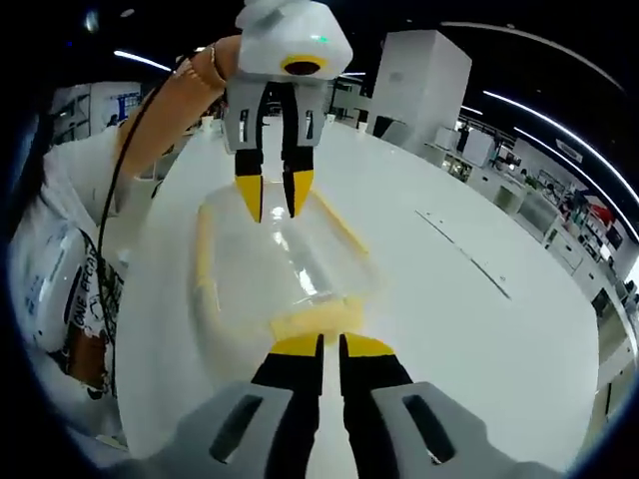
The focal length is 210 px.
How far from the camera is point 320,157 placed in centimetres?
66.7

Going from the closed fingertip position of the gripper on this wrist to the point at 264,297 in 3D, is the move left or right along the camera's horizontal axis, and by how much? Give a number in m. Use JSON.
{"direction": "left", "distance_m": 0.086}

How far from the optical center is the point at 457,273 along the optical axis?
1.008 feet

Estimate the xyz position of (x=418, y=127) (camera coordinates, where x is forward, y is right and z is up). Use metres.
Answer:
(2.394, 1.191, 1.594)

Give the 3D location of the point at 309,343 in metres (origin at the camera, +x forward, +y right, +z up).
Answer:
(0.094, -0.011, -0.049)

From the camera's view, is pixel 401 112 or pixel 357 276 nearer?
pixel 357 276

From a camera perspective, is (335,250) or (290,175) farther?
(335,250)

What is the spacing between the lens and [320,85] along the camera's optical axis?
14.6 cm

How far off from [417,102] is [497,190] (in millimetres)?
1558

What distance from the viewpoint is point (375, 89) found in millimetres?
2754

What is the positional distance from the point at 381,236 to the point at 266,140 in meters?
0.69

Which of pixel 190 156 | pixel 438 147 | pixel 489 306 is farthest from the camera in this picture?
pixel 438 147

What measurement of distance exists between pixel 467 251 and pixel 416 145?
2.77 metres

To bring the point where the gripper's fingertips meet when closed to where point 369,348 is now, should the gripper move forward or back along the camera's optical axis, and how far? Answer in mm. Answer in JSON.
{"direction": "back", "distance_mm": 39}

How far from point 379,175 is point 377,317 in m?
0.51

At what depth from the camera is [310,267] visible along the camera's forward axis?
0.27 meters

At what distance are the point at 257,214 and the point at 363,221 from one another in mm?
237

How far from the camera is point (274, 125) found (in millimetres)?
1150

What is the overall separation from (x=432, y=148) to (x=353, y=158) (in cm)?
267.0

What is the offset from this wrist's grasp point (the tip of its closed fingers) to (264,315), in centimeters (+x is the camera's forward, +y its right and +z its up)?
(7.3, -8.1, -1.9)

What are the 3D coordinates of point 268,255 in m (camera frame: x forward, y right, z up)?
(0.269, -0.084, -0.016)

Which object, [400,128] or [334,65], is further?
[400,128]

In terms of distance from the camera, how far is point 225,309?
0.639ft

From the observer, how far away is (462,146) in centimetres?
212.8

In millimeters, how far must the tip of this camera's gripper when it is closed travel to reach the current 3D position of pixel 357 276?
144

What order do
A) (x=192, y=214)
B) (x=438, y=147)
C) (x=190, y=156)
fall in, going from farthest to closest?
(x=438, y=147) > (x=190, y=156) > (x=192, y=214)

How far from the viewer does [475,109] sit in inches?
141.26
